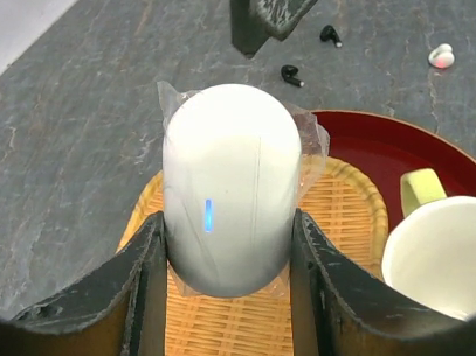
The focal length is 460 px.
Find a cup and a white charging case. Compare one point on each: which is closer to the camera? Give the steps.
Cup: pixel (464, 256), depth ≈ 23.6 cm
White charging case: pixel (230, 145), depth ≈ 12.0 cm
Compare the depths: 12.0 < 23.6
Closer: white charging case
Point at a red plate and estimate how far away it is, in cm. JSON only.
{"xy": [385, 147], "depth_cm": 39.0}
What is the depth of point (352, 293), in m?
0.09
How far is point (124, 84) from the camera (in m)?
0.55
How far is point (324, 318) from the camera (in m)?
0.09
